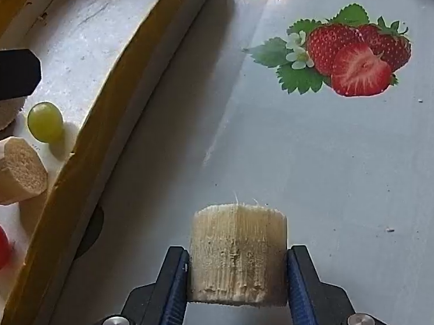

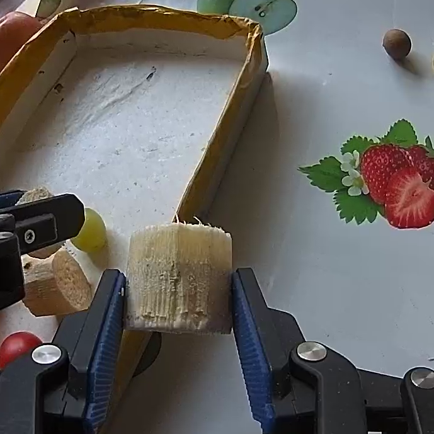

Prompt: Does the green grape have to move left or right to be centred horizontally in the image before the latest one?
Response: right

